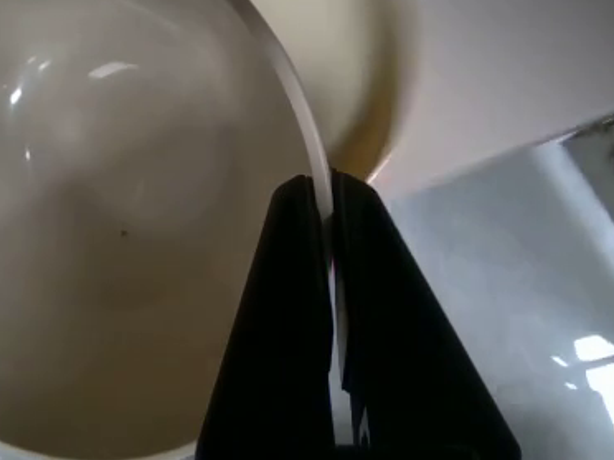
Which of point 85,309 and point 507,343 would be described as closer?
point 85,309

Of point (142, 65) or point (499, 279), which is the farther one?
point (499, 279)

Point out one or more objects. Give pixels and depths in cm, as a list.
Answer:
- plate (352,58): 22.8 cm
- bowl (38,206): 18.9 cm

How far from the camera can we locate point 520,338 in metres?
0.628

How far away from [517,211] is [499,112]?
43.4cm

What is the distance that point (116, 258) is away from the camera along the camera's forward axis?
190mm

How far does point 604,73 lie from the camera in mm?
201

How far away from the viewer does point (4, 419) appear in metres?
0.161

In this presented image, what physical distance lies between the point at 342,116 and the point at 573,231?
1.544 feet

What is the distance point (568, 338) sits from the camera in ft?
2.027

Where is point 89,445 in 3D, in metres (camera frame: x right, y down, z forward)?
(-0.064, 0.064, 0.159)

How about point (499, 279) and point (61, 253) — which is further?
point (499, 279)

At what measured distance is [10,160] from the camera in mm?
186

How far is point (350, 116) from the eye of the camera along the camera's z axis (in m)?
0.229

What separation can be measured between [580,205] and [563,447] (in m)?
0.273

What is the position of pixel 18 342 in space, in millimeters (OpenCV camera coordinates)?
(-95, 37, 175)

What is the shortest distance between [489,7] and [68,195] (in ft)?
0.576

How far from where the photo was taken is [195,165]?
0.594ft
